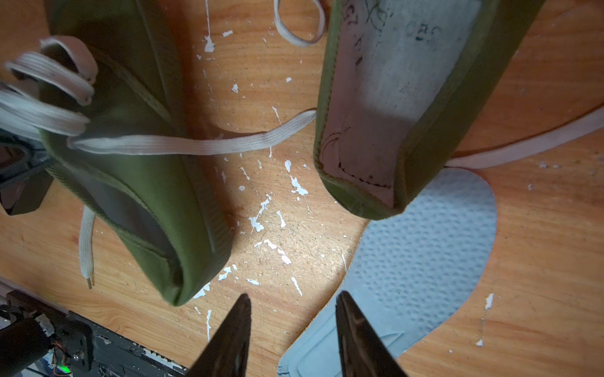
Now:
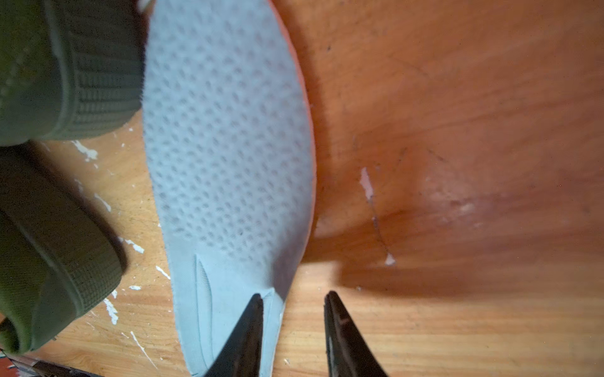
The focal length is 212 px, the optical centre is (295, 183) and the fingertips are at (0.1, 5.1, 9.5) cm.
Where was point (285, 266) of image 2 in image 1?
[418, 323]
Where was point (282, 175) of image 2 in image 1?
[451, 278]
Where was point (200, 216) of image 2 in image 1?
[375, 271]
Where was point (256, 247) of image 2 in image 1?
[405, 304]
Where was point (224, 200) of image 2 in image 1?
[399, 270]
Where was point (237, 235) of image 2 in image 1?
[394, 292]
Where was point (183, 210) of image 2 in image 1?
[367, 263]
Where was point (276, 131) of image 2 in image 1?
[462, 258]
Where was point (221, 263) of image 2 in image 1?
[370, 302]
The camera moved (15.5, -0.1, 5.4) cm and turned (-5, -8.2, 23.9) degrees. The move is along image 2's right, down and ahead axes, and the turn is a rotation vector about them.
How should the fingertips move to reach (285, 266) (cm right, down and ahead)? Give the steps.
In image 1: (418, 323)
Lens distortion: small
Without the rotation = (418, 323) rotated by (5, 8.2, -23.9) degrees = (503, 242)
Disparity in x = 503 - 285 = 218 px
Pixels from centre = 503 - 295 = 208 px
Depth = (focal length * move right - pixels from centre * move ahead) / disparity = (212 * 15.5 - 208 * 5.4) / 218 = (3286 - 1123.2) / 218 = 2162.8 / 218 = 9.9 cm
Right of the camera ≈ -0.5 cm
Down from the camera ≈ 3.6 cm
Offset = (right, down, depth) - fingertips = (-0.5, 3.6, 9.9) - (0.1, 5.1, 9.5) = (-0.6, -1.5, 0.4) cm
If I closed now, would that point be between the fingertips? maybe
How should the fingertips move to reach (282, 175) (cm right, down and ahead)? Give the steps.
In image 1: (451, 278)
Lens distortion: small
Without the rotation = (451, 278) rotated by (5, 8.2, -23.9) degrees = (524, 184)
Disparity in x = 524 - 282 = 242 px
Pixels from centre = 524 - 295 = 229 px
Depth = (focal length * move right - pixels from centre * move ahead) / disparity = (212 * 15.5 - 229 * 5.4) / 242 = (3286 - 1236.6) / 242 = 2049.4 / 242 = 8.5 cm
Right of the camera = (x - centre x) * depth / focal length = (282 - 295) * 8.5 / 212 = -0.5 cm
Down from the camera = (y - centre y) * depth / focal length = (175 - 183) * 8.5 / 212 = -0.3 cm
Offset = (right, down, depth) - fingertips = (-0.5, -0.3, 8.5) - (0.1, 5.1, 9.5) = (-0.6, -5.4, -1.0) cm
If I closed now, would that point be between the fingertips? no
